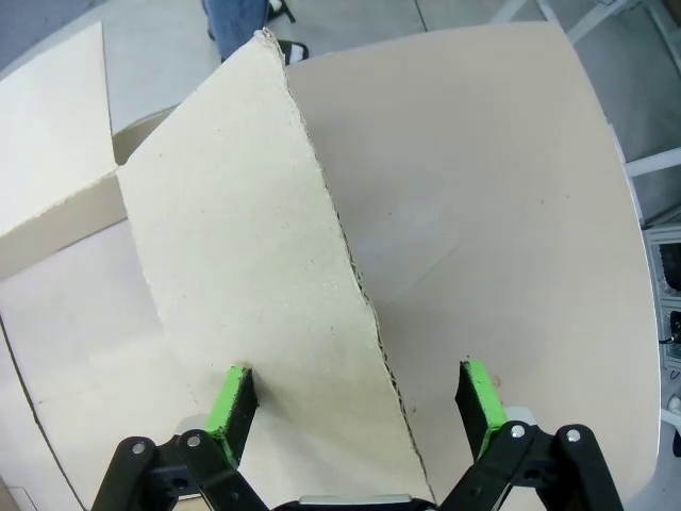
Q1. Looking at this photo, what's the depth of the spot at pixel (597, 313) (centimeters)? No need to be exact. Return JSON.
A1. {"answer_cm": 32}

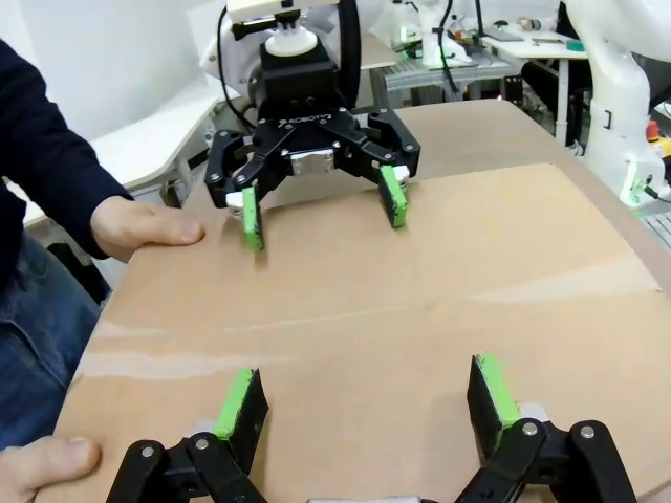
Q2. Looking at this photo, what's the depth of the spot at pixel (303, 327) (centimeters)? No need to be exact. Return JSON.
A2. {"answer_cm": 19}

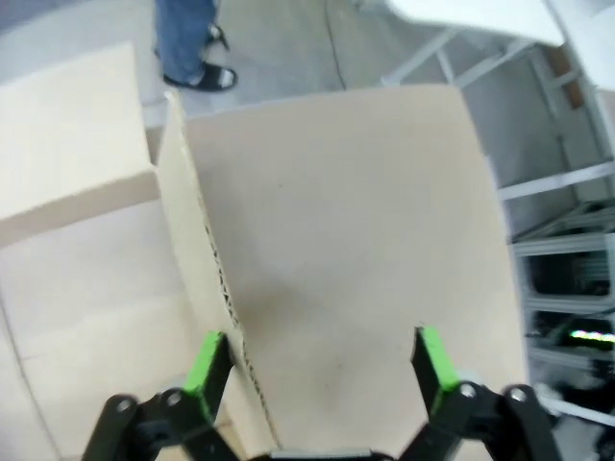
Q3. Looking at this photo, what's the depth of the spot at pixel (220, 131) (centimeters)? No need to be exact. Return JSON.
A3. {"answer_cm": 35}

